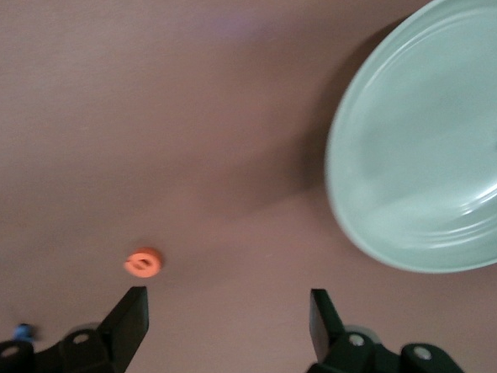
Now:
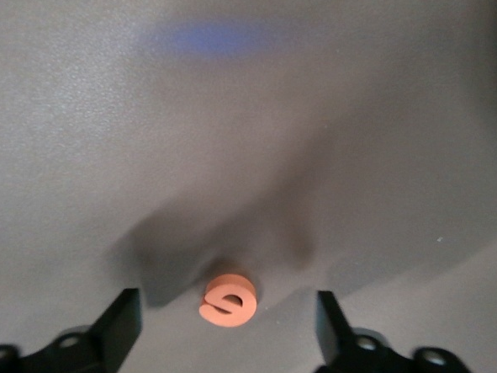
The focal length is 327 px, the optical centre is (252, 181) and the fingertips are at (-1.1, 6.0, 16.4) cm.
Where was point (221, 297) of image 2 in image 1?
[138, 260]
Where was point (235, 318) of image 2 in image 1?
[146, 273]
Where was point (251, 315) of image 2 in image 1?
[156, 272]
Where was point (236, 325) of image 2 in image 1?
[147, 276]
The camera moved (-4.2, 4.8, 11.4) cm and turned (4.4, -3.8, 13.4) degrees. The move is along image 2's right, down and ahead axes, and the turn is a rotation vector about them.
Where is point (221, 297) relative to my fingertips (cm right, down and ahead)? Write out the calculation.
Same point in image 1: (138, 260)
Lens distortion: small
With the camera's turn undone = (138, 260) rotated by (-4.4, 3.8, -13.4) degrees = (183, 307)
Parallax in x = 183 - 221 = -38 px
Pixels from centre = 183 - 252 = -69 px
Depth = (focal length × move right - pixels from centre × move ahead) / parallax = (327 × (-4.2) - (-69) × 11.4) / (-38) = (-1373.4 - (-786.6)) / (-38) = -586.8 / (-38) = 15.4 cm
Right of the camera = (x - centre x) × depth / focal length = (221 - 252) × 15.4 / 327 = -1.5 cm
Down from the camera = (y - centre y) × depth / focal length = (297 - 181) × 15.4 / 327 = 5.5 cm
From the fingertips = (right, down, depth) - fingertips = (-1.5, 5.5, 15.4) - (-1.1, 6.0, 16.4) = (-0.4, -0.5, -1.0) cm
If I closed now, would that point be between the fingertips? yes
